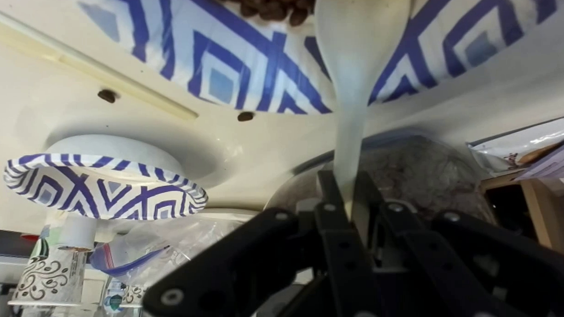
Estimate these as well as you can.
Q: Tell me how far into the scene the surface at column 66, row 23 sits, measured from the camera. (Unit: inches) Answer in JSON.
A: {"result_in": 6.2}
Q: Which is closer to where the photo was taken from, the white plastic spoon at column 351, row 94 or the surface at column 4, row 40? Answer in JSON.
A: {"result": "white plastic spoon at column 351, row 94"}
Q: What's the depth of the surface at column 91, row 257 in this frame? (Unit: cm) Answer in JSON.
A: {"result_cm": 45.5}
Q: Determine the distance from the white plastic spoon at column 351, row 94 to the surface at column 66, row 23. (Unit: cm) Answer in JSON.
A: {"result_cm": 13.5}
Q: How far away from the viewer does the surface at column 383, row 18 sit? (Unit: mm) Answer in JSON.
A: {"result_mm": 130}
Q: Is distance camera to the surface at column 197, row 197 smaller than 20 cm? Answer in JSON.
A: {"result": false}
